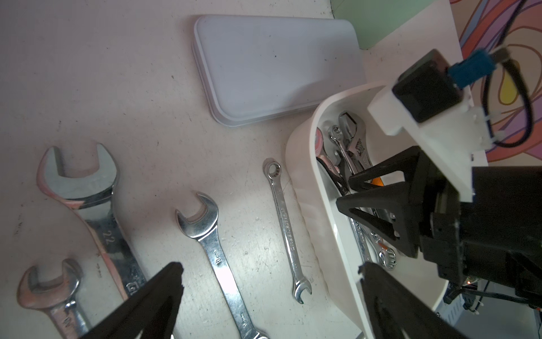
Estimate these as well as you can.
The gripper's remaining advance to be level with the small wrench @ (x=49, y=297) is 1.5 cm.
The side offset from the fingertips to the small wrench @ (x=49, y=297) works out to 15.1 cm to the left.
